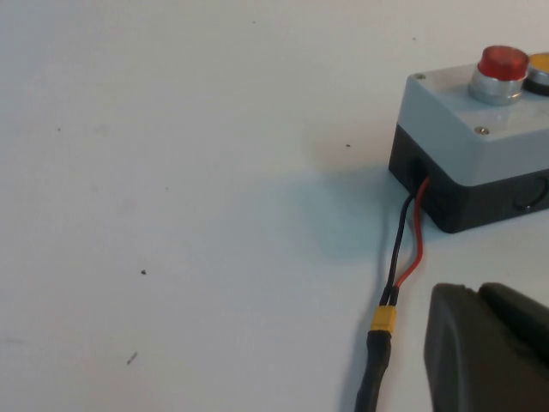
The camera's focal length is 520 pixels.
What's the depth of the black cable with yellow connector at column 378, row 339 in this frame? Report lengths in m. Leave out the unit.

0.242

